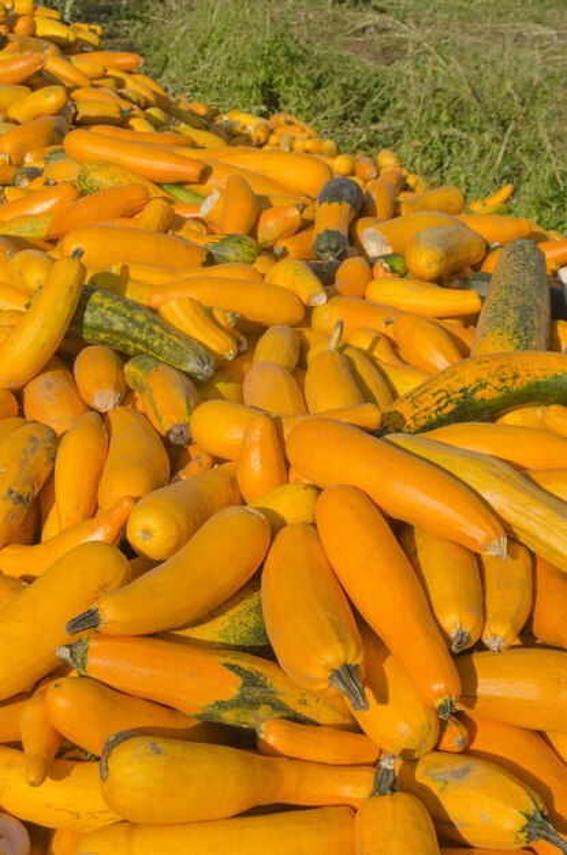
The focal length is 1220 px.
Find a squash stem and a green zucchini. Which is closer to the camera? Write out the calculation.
Squash stem: at (111, 747), depth ≈ 100.9 cm
Green zucchini: at (137, 332), depth ≈ 151.2 cm
Depths: 100.9 < 151.2
Closer to the camera: squash stem
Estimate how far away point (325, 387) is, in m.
1.402
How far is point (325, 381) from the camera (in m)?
1.412
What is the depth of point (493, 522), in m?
1.117
